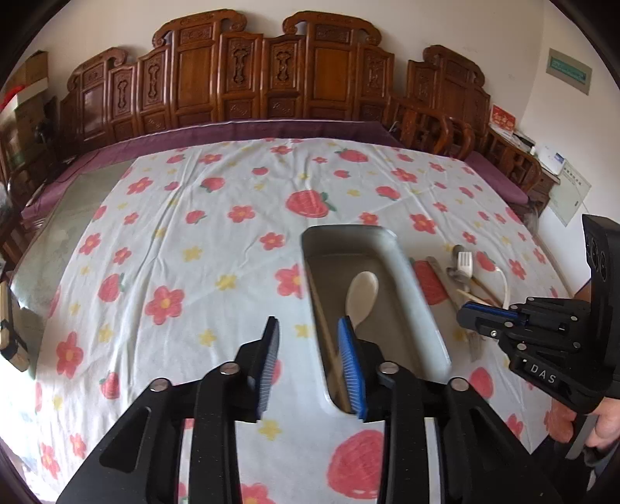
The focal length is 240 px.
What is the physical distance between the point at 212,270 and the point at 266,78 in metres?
1.12

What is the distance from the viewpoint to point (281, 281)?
292mm

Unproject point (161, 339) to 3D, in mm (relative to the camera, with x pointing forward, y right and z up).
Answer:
(223, -168, -86)

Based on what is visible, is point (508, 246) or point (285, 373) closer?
point (285, 373)

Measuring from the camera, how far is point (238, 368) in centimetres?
7.9

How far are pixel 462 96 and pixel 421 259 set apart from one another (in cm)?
149.0

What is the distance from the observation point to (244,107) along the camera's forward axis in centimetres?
99.0

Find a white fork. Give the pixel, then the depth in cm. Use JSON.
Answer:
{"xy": [465, 264], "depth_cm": 32.2}

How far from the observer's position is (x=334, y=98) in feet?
3.35

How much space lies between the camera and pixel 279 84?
0.94 metres

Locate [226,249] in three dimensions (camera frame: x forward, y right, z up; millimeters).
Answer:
(316, -116, 19)

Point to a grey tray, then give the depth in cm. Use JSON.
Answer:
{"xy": [395, 297], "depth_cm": 29.0}

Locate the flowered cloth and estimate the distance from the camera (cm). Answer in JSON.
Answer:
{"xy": [193, 232], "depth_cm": 33.2}

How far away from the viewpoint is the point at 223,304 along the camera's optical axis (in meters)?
0.26

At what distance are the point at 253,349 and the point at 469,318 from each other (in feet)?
0.54

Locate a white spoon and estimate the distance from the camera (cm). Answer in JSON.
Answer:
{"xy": [362, 290], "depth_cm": 27.0}

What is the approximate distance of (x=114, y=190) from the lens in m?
0.40

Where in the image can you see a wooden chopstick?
[329, 345]

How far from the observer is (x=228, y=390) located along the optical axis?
0.227 feet

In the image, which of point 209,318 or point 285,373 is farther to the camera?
point 209,318

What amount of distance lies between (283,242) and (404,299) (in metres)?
0.18

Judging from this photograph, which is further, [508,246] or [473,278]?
[508,246]
